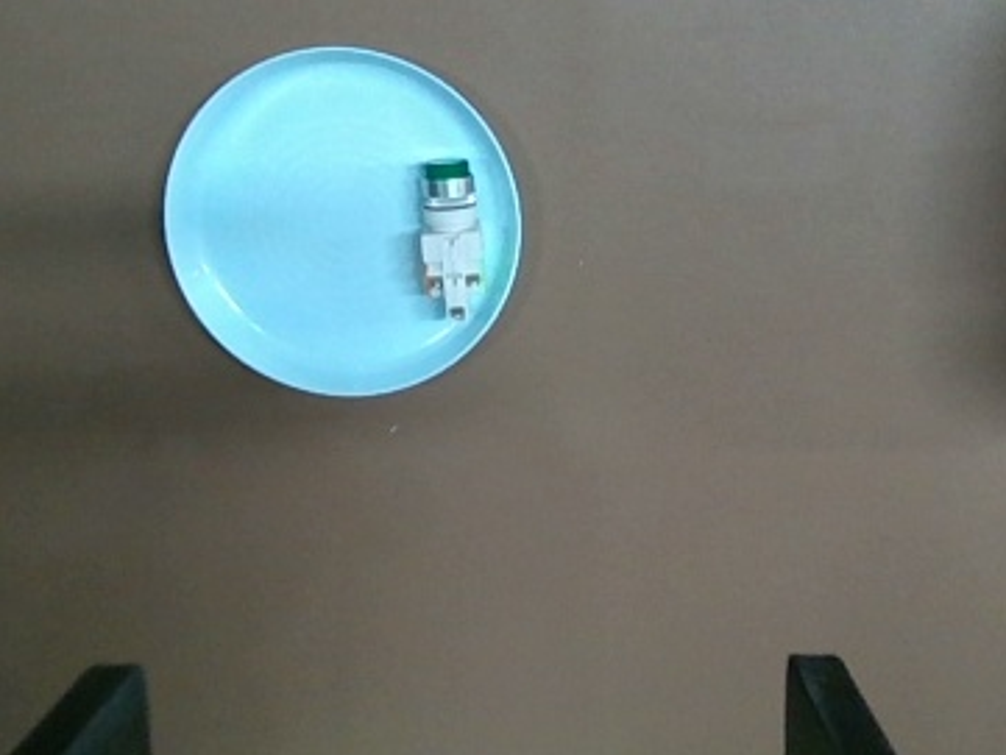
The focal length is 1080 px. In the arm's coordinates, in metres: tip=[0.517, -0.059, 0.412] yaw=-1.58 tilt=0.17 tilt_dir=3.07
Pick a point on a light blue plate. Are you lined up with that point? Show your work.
Light blue plate: pixel (293, 179)
Going straight down, the gripper lands at: (529, 187)
Offset right in the image ≈ -0.123 m
Offset up in the image ≈ 0.008 m
Image right, in the arm's axes = (cos(yaw), sin(yaw)) = (cos(-1.58), sin(-1.58)) = (-0.009, -1.000)
Image up, in the arm's axes = (-sin(yaw), cos(yaw)) = (1.000, -0.009)
Move = offset right · image right + offset up · image up = -0.123 · (-0.009, -1.000) + 0.008 · (1.000, -0.009) = (0.009, 0.123) m
New position = tip + move = (0.517, -0.059) + (0.009, 0.123) = (0.526, 0.064) m
Distance to move = √(0.009² + 0.123²) = 0.123 m
Lined up (within 0.02 m)? 0.123 ≥ 0.02, so no
